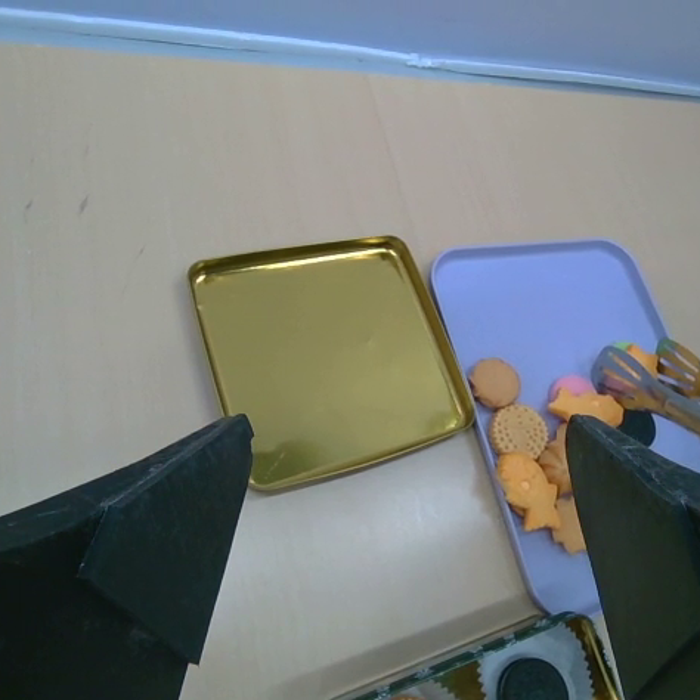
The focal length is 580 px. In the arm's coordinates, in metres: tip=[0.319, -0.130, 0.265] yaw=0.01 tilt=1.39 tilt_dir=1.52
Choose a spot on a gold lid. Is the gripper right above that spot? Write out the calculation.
Gold lid: pixel (322, 355)
Where the gripper would land: (295, 570)
Offset right in the picture ~ 0.003 m
Offset up in the picture ~ 0.150 m
Picture right, in the arm's axes = (cos(yaw), sin(yaw)) = (cos(0.01), sin(0.01)) = (1.000, 0.010)
Picture up, in the arm's axes = (-sin(yaw), cos(yaw)) = (-0.010, 1.000)
Move = offset right * picture right + offset up * picture up = 0.003 * (1.000, 0.010) + 0.150 * (-0.010, 1.000) = (0.002, 0.150) m
Target = tip + move = (0.319, -0.130) + (0.002, 0.150) = (0.321, 0.020) m
Distance to move = sqrt(0.002**2 + 0.150**2) = 0.150 m
Lined up (within 0.02 m)? 0.150 >= 0.02, so no
